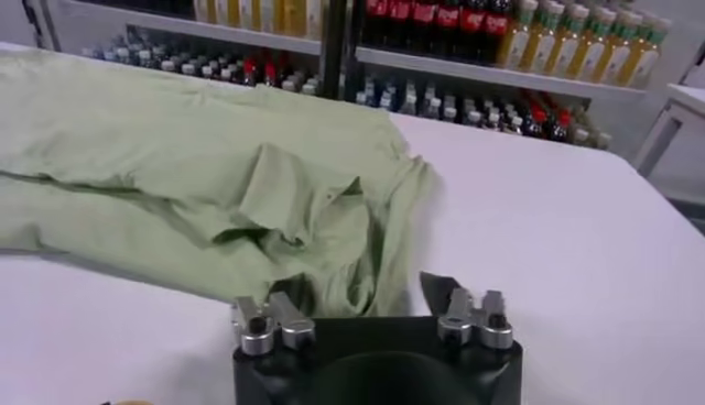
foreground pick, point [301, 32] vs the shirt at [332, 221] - The shirt at [332, 221]
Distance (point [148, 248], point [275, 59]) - 1.23 metres
